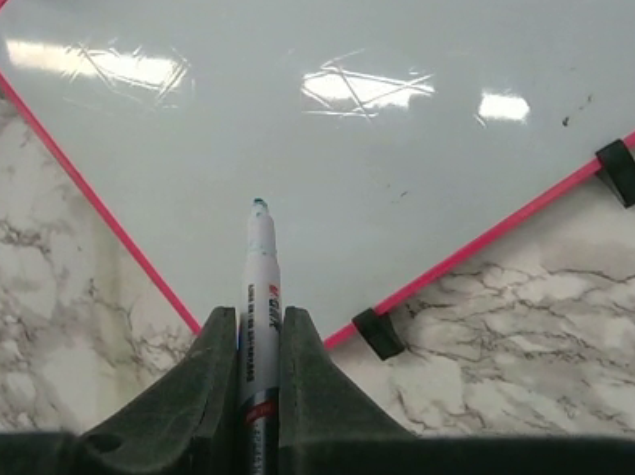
lens-to-pixel x=300, y=235 distance: 35.7 centimetres
camera range to pixel x=268, y=0: 32.9 centimetres
depth of pixel x=152, y=438: 7.9 centimetres
sensor-to-pixel x=269, y=153 distance: 34.9 centimetres
pixel x=281, y=29 distance to camera: 33.1 centimetres
lens-to-pixel x=542, y=363 distance: 33.7 centimetres
3D dist pixel x=300, y=235 to pixel x=153, y=171: 9.4 centimetres
